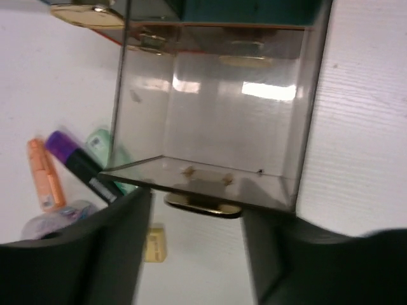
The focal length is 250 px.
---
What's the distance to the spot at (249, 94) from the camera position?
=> 22.8cm
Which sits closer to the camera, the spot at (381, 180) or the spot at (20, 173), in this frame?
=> the spot at (381, 180)
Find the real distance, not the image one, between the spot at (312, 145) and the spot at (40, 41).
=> 30.4cm
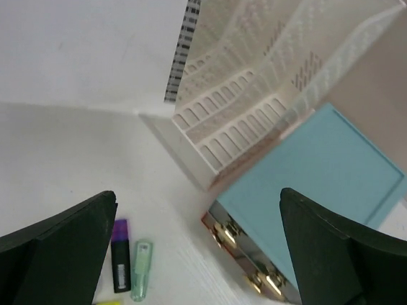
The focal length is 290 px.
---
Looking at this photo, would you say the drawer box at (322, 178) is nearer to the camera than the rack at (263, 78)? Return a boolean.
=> true
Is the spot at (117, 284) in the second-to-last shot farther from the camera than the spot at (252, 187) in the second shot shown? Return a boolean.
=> false
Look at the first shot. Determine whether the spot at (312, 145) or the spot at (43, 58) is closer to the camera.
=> the spot at (312, 145)
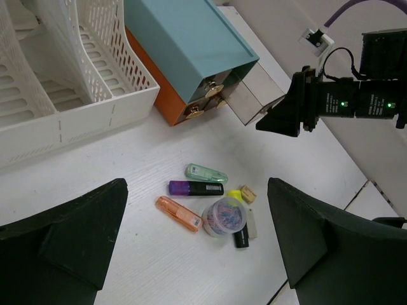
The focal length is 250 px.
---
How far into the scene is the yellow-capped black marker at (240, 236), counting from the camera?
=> 44.0cm
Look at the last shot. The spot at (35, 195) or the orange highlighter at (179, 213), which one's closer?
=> the spot at (35, 195)
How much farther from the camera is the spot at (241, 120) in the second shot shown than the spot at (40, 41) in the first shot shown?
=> 27.9cm
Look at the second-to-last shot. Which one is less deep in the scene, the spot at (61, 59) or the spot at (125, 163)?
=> the spot at (61, 59)
